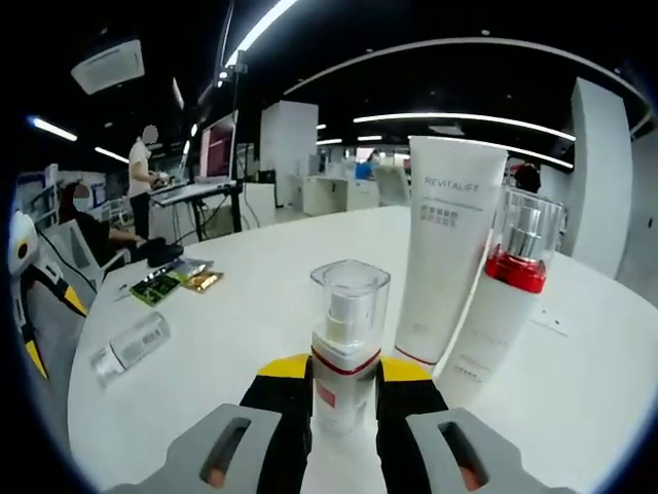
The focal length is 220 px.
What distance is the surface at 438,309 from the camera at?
The surface at 438,309 sits about 12.7 centimetres away.
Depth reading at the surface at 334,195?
Roughly 352.5 centimetres from the viewpoint.
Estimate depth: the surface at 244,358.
It's about 18.0 centimetres away.
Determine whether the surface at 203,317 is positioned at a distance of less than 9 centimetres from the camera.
Nope
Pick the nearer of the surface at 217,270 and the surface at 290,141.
That's the surface at 217,270.
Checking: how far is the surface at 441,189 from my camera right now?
I'd estimate 11.0 centimetres.
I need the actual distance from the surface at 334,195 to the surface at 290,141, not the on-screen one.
Around 157.5 centimetres.
